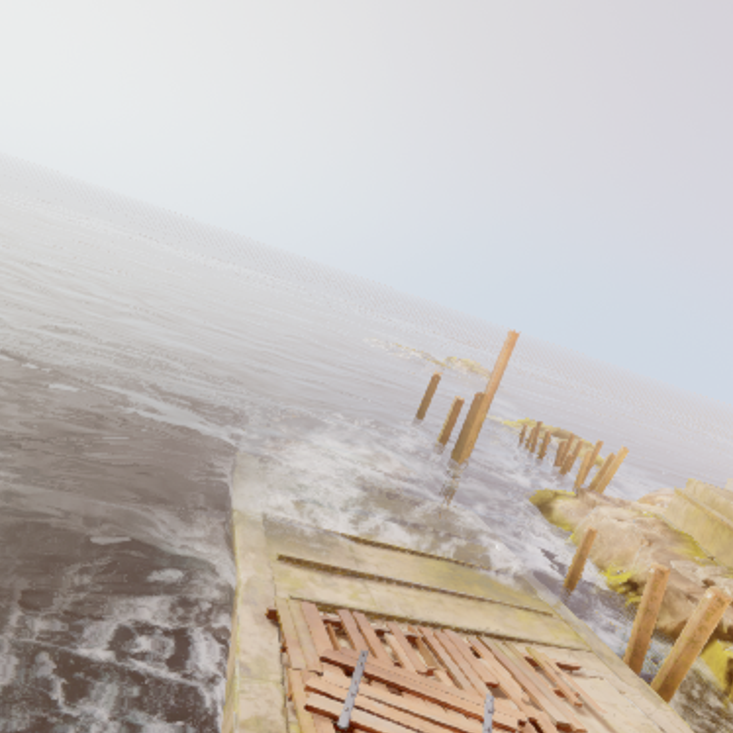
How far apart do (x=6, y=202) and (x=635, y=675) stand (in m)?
90.9

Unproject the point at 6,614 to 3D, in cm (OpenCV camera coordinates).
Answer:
(-504, 351, 875)

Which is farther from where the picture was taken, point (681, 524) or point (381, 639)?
point (681, 524)

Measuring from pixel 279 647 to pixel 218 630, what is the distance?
1.64m

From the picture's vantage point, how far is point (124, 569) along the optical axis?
1083cm

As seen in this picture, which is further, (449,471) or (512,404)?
(512,404)

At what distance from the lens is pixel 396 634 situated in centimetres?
917

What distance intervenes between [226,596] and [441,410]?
29.0 m

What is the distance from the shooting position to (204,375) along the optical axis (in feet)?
88.3

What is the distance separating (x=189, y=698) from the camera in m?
7.99

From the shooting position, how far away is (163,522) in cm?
1287

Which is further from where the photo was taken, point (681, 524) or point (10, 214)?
point (10, 214)

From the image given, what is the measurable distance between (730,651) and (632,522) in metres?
5.56

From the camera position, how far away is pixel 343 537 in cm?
1300

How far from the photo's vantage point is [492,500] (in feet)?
74.8

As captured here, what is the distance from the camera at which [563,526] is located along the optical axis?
18753 mm

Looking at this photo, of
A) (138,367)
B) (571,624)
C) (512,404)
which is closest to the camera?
(571,624)

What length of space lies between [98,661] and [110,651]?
0.31 metres

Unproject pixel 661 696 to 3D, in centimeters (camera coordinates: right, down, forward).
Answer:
(505, 568, 1042)

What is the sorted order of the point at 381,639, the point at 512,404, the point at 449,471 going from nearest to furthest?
the point at 381,639 < the point at 449,471 < the point at 512,404

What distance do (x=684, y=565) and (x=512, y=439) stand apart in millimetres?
18758

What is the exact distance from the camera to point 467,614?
36.6 feet

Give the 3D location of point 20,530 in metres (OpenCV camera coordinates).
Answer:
(-6.05, 2.90, 10.98)
